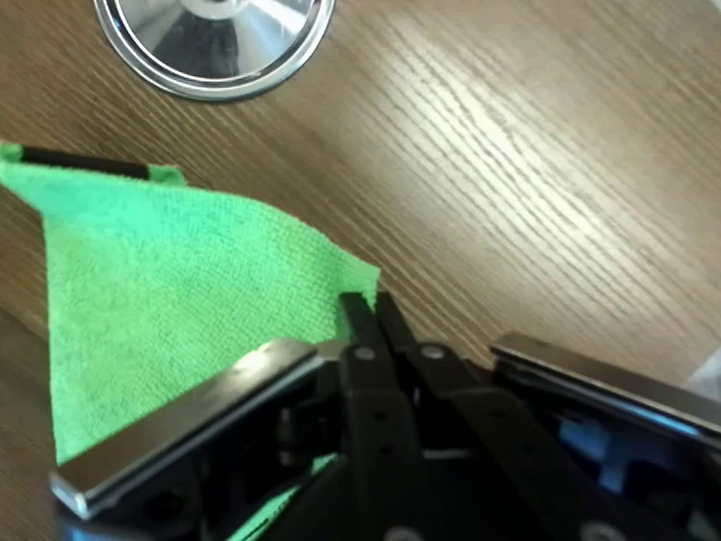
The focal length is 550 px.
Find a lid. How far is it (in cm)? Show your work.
Pixel: (215, 49)
Edges: (116, 50), (314, 50)
Size in pixels = 314 − 116 = 198 px
Actual size ≈ 8.6 cm
Depth = focal length × actual size / size in pixels = 550 × 8.6 / 198 = 23.9 cm
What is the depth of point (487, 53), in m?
0.242
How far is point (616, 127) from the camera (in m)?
0.245
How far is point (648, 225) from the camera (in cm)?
24.9
